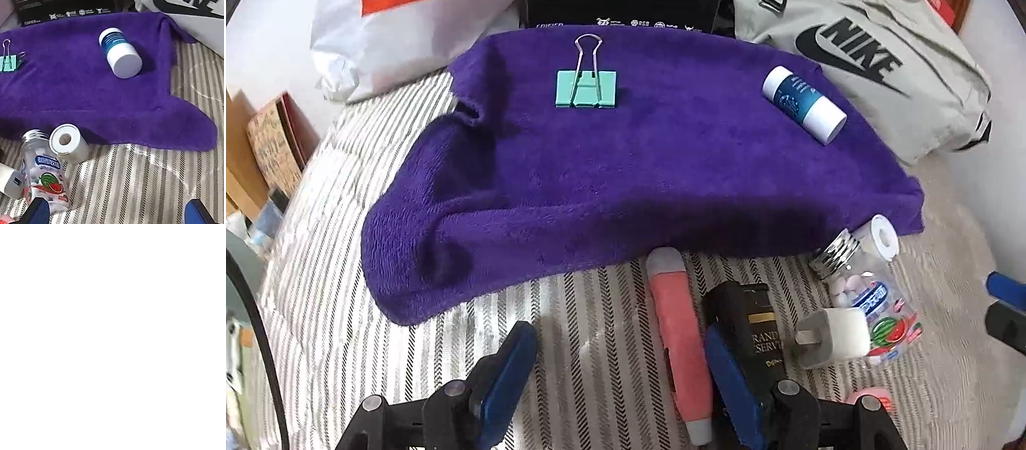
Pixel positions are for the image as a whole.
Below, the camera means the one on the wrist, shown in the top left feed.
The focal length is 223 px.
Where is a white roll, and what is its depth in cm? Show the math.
Location: (70, 143)
Endpoints: (56, 127), (79, 162)
Size in pixels = √((79 − 56)² + (162 − 127)²) = 42 px
True size ≈ 3.9 cm
Depth = focal length × true size ÷ size in pixels = 223 × 3.9 ÷ 42 = 20.7 cm
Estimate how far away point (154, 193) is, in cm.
18.6
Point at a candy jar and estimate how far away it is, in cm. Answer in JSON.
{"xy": [46, 172], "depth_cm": 17.9}
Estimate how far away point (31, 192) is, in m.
0.17
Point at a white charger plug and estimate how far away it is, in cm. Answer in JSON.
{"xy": [5, 179], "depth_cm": 18.6}
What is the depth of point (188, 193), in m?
0.18
